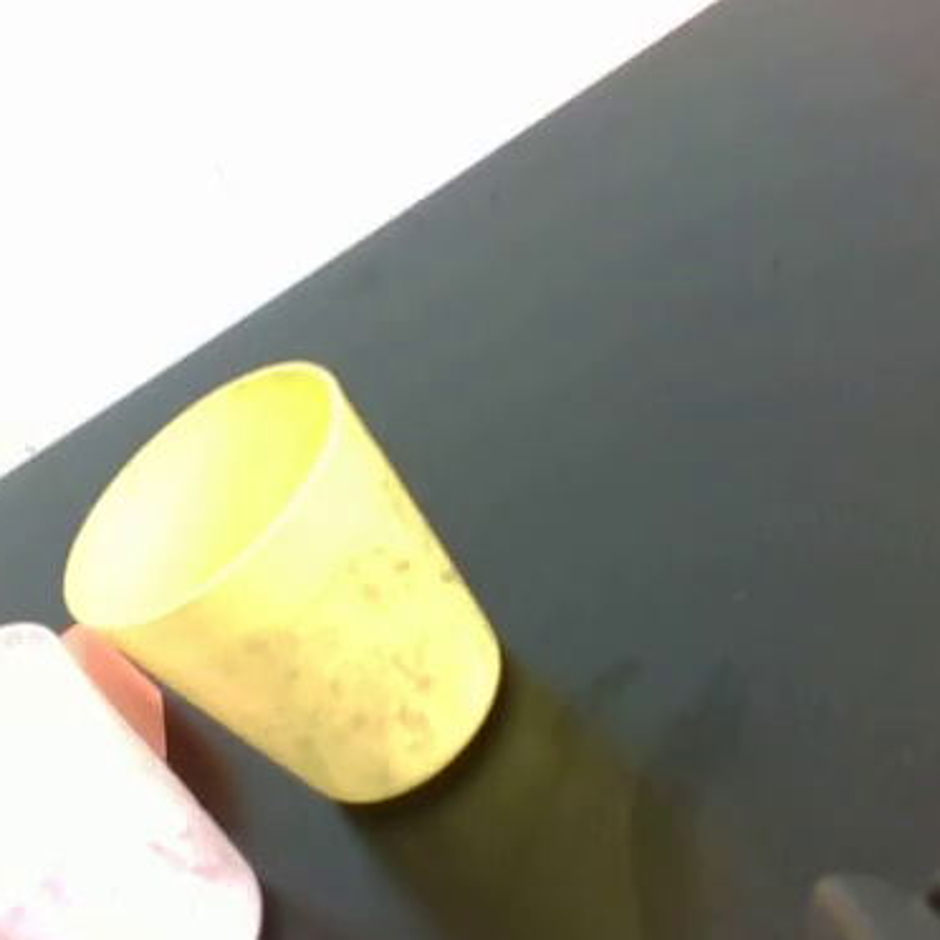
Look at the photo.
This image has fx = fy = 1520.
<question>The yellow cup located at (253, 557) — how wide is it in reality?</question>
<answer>6.4 centimeters</answer>
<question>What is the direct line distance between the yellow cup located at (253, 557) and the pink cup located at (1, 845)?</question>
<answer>7.2 centimeters</answer>
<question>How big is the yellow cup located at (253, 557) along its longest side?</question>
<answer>10.2 centimeters</answer>
